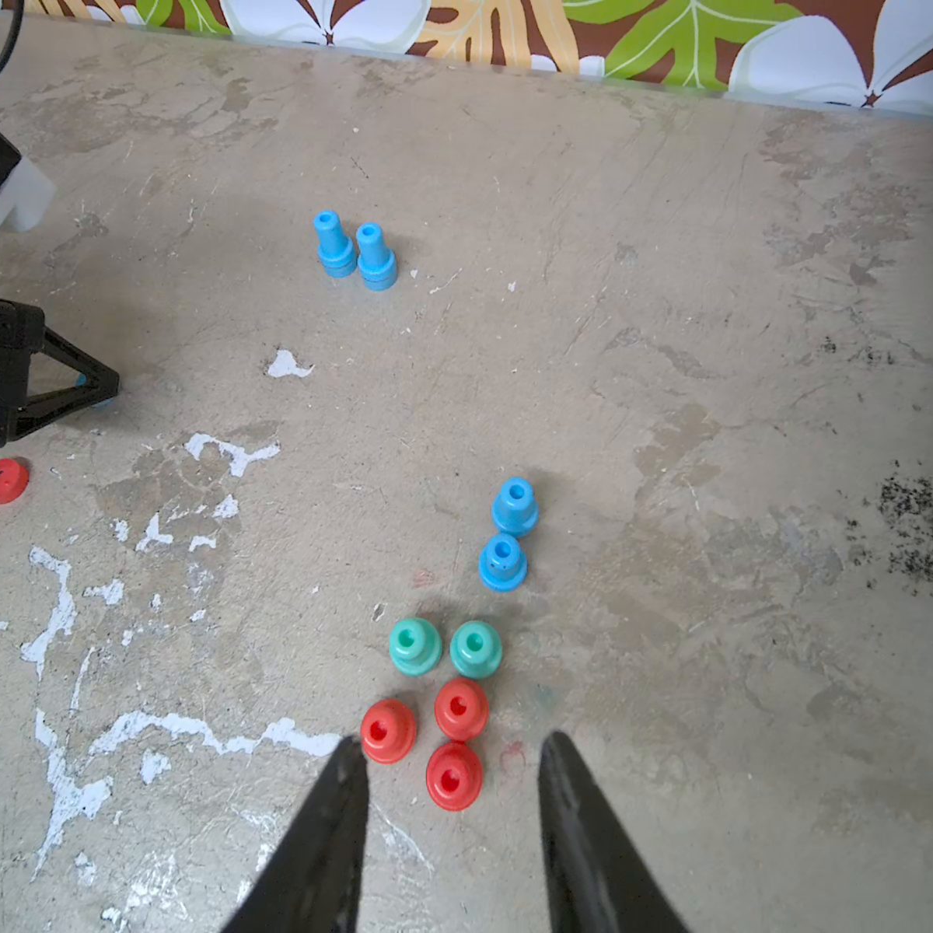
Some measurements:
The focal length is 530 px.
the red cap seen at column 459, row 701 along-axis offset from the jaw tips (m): 0.104
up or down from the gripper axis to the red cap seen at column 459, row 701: down
